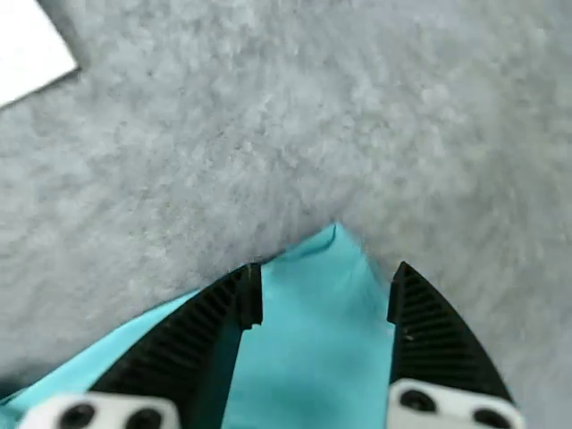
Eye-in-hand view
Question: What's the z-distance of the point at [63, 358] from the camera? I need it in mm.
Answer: 166 millimeters

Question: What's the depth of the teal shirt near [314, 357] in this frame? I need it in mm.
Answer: 164 millimeters

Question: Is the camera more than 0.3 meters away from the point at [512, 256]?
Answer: no

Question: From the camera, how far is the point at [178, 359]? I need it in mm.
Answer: 89 millimeters

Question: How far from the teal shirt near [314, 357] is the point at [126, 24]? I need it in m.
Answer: 0.13 meters

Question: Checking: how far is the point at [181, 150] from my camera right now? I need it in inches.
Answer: 5 inches

